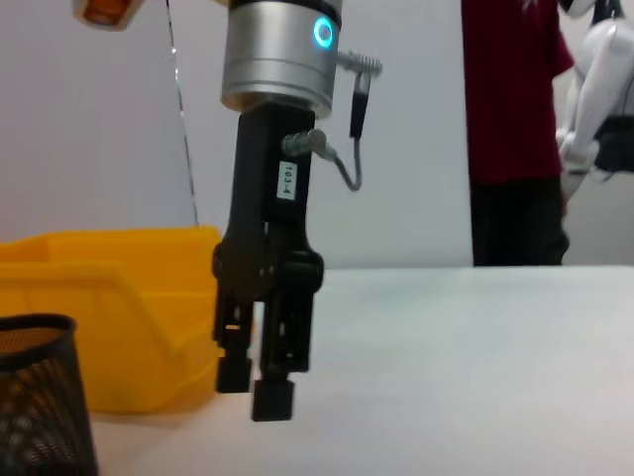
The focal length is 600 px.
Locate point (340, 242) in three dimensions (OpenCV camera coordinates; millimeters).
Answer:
(42, 3, 859)

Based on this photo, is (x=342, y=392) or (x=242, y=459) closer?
(x=242, y=459)

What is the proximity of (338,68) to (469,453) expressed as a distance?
0.58 m

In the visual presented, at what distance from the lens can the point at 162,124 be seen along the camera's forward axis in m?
0.85

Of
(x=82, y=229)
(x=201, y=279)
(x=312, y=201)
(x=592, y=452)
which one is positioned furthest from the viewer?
(x=312, y=201)

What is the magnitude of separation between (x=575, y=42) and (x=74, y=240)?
2.01 m

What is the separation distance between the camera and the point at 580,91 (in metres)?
1.85

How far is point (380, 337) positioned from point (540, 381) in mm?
158

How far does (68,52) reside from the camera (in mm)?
677

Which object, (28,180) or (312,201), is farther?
(312,201)

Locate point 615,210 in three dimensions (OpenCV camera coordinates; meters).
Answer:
(1.115, -0.108, 2.230)

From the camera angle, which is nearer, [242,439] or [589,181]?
[242,439]

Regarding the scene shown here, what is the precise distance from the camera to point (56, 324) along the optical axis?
352mm

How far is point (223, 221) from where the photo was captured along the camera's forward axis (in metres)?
0.91

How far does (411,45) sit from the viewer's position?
2.554 feet

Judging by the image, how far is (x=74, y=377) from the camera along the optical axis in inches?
12.76

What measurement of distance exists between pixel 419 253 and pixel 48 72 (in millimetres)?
505

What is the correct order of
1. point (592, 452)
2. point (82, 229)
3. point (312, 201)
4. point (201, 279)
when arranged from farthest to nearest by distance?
point (312, 201)
point (82, 229)
point (201, 279)
point (592, 452)

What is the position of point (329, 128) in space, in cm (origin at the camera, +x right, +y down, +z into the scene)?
(2.6, -15.4, 83.2)

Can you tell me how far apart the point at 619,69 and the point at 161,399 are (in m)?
1.71

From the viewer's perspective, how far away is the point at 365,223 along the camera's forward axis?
2.765 ft

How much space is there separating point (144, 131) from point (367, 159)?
0.30 metres

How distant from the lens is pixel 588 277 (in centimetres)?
69.3
